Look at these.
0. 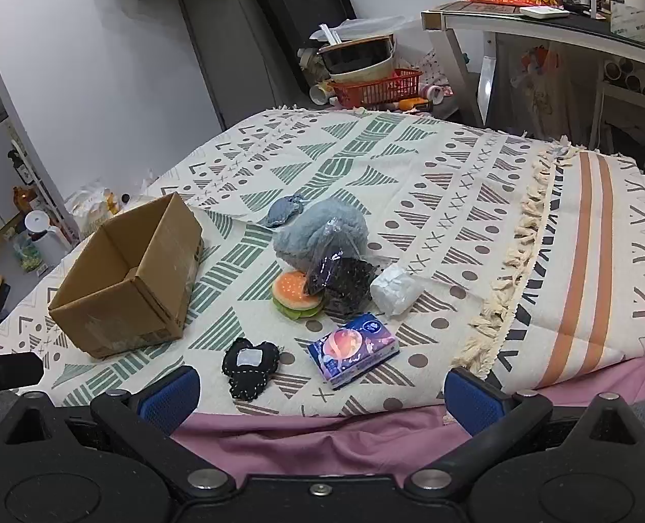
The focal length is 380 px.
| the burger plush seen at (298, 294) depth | 0.388 m. |
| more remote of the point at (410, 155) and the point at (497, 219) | The point at (410, 155). |
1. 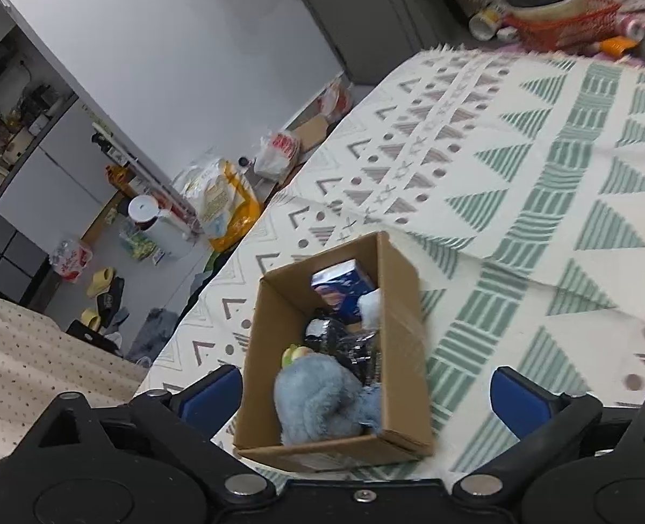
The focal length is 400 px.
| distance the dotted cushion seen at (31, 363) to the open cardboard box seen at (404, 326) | 0.720 m. |
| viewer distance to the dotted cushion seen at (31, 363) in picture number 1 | 0.617 m. |
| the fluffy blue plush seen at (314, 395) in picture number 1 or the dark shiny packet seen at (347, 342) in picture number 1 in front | The fluffy blue plush. |
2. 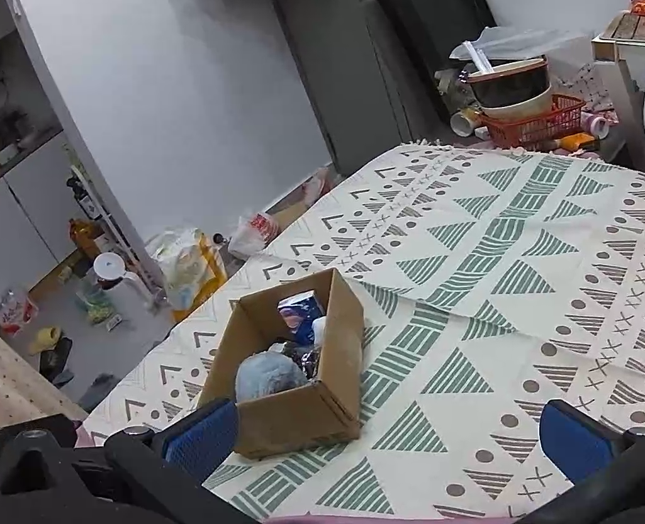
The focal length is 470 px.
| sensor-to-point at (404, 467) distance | 0.415 m. |
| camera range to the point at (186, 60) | 1.544 m. |
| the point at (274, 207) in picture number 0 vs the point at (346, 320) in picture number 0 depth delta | 0.134 m. |
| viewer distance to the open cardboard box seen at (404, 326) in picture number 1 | 0.330 m. |
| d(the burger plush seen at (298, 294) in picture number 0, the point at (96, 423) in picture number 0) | 0.317 m. |
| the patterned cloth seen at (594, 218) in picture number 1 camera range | 0.338 m. |
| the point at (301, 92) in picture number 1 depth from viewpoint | 1.610 m. |
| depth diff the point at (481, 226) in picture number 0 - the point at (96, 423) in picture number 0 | 0.380 m. |
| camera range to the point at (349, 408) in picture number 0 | 0.308 m. |
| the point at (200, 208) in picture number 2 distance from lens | 1.708 m. |
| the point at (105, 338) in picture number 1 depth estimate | 1.406 m. |
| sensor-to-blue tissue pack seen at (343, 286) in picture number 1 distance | 0.403 m. |
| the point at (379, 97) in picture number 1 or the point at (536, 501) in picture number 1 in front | The point at (536, 501) in picture number 1. |
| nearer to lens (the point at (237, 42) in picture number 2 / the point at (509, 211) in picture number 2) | The point at (509, 211) in picture number 2. |
